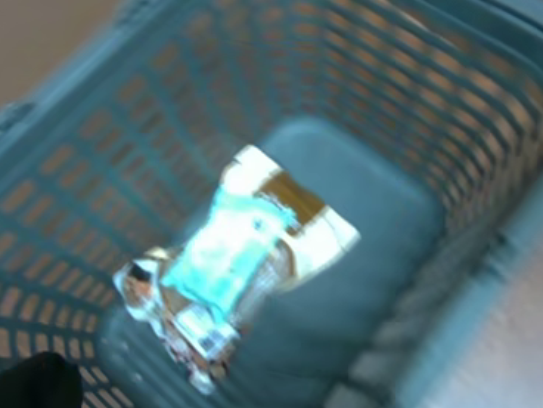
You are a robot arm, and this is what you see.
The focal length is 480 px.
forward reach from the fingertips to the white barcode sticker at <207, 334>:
28.7 centimeters
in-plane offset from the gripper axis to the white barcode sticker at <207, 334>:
left by 9.1 centimeters, down by 23.4 centimeters
